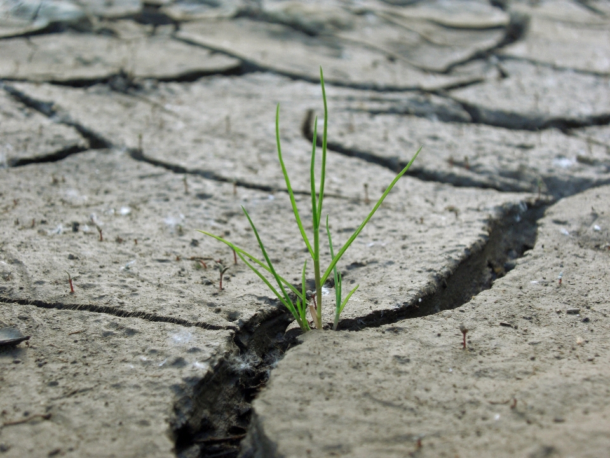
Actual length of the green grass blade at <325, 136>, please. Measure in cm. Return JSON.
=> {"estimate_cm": 8.6}
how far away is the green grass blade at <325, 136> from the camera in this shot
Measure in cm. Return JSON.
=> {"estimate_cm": 31.8}
